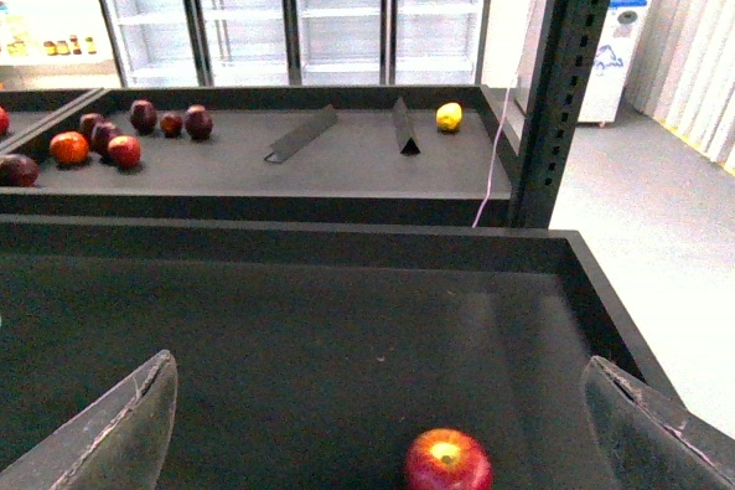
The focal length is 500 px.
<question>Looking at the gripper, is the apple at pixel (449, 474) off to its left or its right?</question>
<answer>For the apple at pixel (449, 474), it's right.</answer>
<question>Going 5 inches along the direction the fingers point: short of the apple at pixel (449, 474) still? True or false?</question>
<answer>True.</answer>
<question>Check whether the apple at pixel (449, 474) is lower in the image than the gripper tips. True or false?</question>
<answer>True.</answer>
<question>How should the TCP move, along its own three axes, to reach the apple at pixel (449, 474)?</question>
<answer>Move the gripper 3.6 inches to the right, 12.6 inches down and 8.4 inches forward.</answer>
